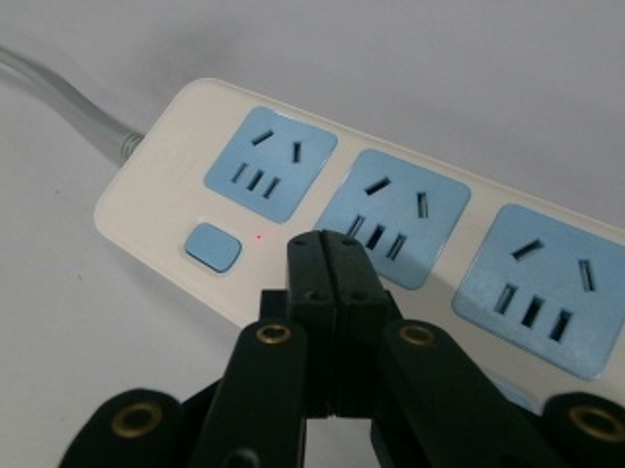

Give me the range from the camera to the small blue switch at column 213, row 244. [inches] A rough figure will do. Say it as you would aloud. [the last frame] Five inches
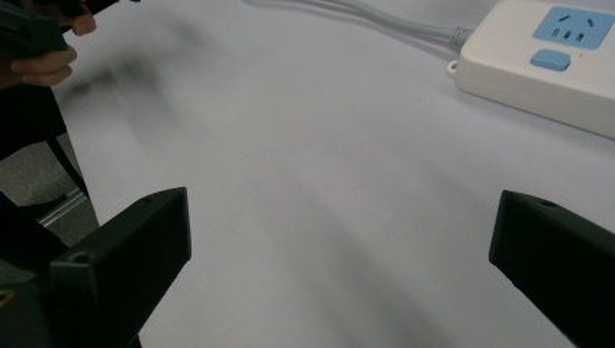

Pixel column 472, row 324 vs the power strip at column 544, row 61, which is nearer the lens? Pixel column 472, row 324
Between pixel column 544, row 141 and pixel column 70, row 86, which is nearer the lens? Pixel column 544, row 141
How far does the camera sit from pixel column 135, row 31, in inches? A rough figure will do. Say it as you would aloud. Sixteen inches
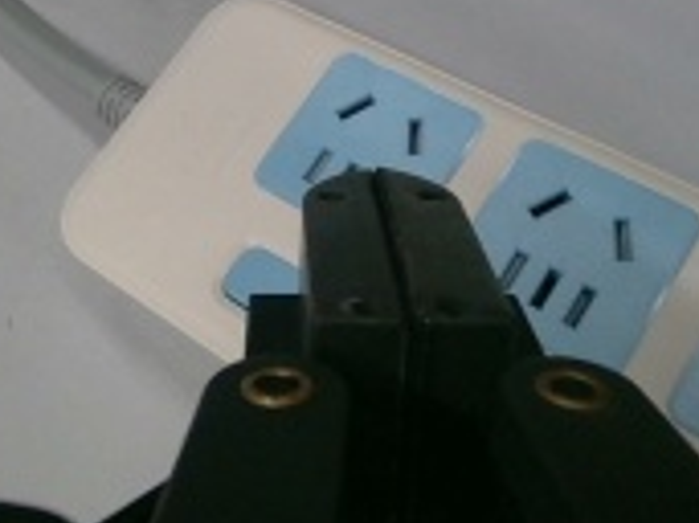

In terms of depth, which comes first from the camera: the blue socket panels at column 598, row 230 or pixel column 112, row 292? The blue socket panels at column 598, row 230
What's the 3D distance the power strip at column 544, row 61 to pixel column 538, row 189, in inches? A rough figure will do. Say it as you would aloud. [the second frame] Three inches
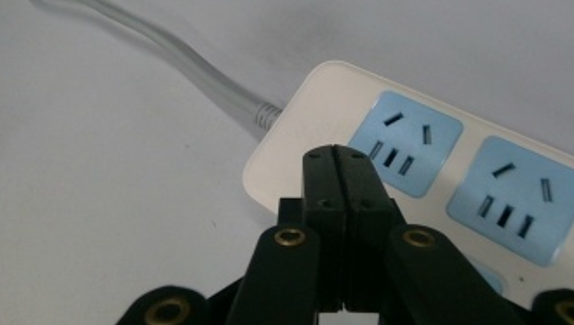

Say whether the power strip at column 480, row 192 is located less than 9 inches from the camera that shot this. Yep
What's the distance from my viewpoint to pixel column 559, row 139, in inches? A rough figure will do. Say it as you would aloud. Six inches
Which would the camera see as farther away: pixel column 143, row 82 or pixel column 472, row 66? Pixel column 143, row 82
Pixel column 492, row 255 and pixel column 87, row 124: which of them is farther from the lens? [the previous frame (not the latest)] Pixel column 87, row 124
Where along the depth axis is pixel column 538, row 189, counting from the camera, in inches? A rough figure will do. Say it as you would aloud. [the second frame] Seven inches
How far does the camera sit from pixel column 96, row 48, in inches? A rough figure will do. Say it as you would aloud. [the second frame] Sixteen inches
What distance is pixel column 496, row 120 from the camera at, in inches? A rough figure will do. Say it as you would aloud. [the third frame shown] Seven inches
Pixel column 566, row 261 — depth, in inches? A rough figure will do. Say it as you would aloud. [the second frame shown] Three inches
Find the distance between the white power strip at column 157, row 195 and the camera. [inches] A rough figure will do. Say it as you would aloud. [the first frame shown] Five inches
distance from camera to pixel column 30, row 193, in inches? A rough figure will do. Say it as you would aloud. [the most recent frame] Nine inches
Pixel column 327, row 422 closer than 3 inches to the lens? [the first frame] Nope
